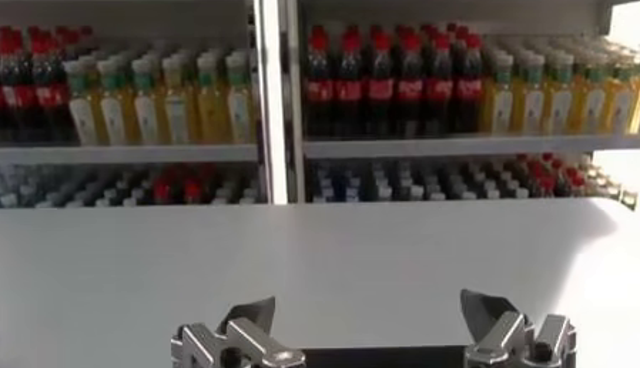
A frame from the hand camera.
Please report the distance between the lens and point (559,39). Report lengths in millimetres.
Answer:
approx. 1269 millimetres
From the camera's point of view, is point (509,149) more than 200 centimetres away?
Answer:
nope
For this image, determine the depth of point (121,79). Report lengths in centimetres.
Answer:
approx. 114.5 centimetres
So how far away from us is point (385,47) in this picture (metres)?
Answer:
approx. 1.090 metres
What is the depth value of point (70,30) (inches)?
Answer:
approx. 51.7 inches
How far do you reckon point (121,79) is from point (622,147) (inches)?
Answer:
approx. 47.6 inches
